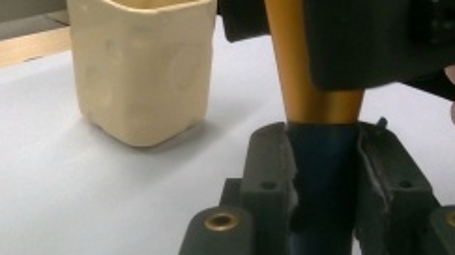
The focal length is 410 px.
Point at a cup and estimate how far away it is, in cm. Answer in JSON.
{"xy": [141, 14], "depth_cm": 24.7}
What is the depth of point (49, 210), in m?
0.244
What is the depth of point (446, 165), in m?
0.367
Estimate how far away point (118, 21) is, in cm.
25.1
